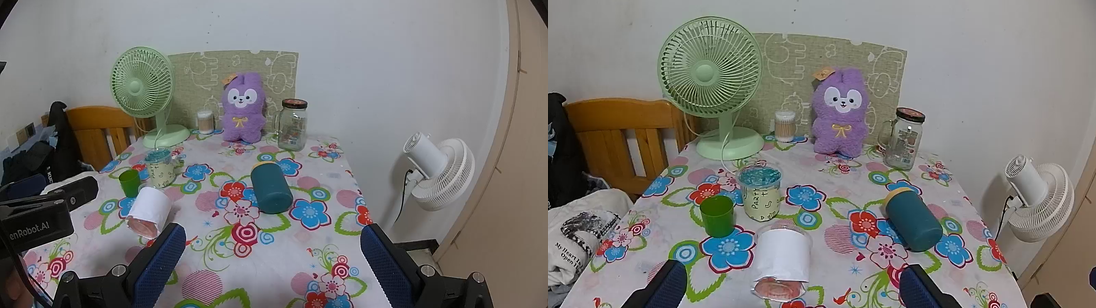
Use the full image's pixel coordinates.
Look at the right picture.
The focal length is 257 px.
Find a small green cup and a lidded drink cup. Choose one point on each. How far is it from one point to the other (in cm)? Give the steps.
Small green cup: at (717, 216), depth ≈ 39.2 cm
Lidded drink cup: at (760, 193), depth ≈ 38.9 cm
Difference in the image plane ≈ 7.9 cm
Depth difference = 39.2 − 38.9 = 0.3 cm
Total distance = √(difference in the image plane² + depth difference²) = √(7.9² + 0.3²) = 7.9 cm
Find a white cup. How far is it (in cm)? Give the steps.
Position in the image: (783, 256)
Edges: (754, 258), (809, 263)
Apparent size = √((809 − 754)² + (263 − 258)²) = 55 px
True size ≈ 6.5 cm
Depth = focal length × true size / apparent size = 257 × 6.5 / 55 = 30.4 cm
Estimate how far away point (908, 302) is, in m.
0.101
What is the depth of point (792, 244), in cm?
29.6
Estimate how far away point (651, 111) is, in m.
0.671
